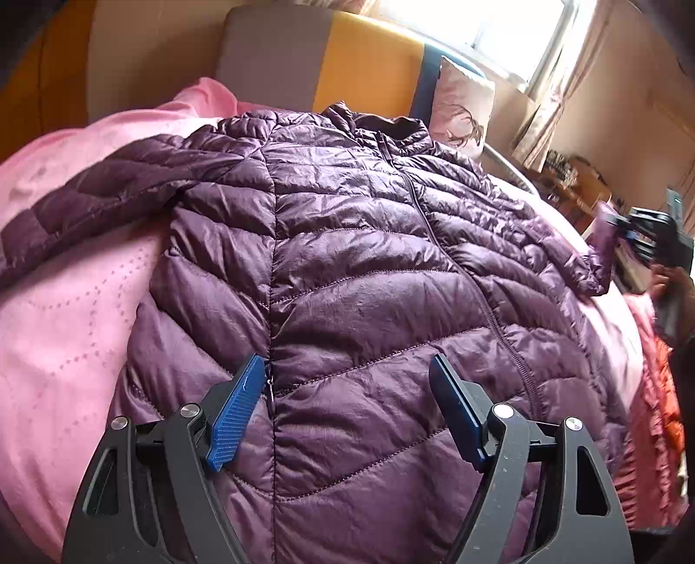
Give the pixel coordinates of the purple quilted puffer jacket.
column 356, row 260

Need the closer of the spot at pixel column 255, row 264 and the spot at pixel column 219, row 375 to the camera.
spot at pixel column 219, row 375

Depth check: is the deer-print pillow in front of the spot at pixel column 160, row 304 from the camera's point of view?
no

